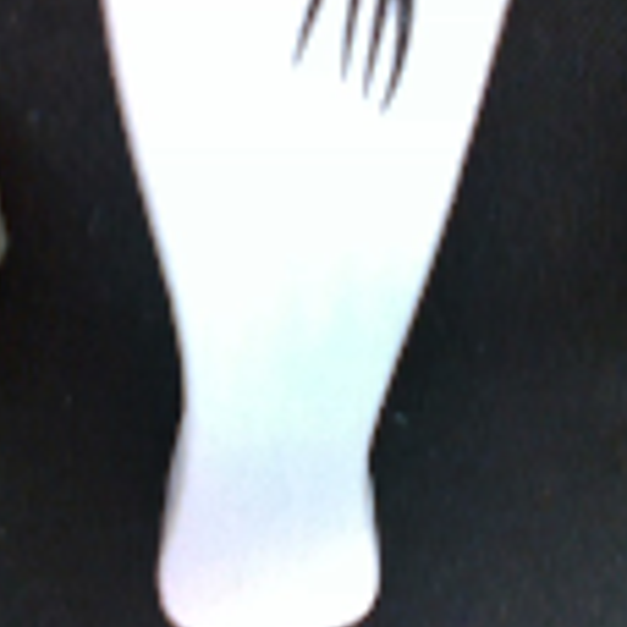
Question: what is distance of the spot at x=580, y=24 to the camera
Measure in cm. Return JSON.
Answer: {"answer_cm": 7.4}

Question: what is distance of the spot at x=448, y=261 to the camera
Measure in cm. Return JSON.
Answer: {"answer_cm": 8.5}

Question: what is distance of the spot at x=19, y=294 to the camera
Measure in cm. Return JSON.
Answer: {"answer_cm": 9.0}

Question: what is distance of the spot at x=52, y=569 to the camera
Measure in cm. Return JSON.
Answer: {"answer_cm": 11.0}

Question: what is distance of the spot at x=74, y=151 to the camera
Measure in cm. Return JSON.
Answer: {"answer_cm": 8.2}

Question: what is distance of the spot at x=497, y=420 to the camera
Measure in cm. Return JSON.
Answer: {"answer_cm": 9.5}

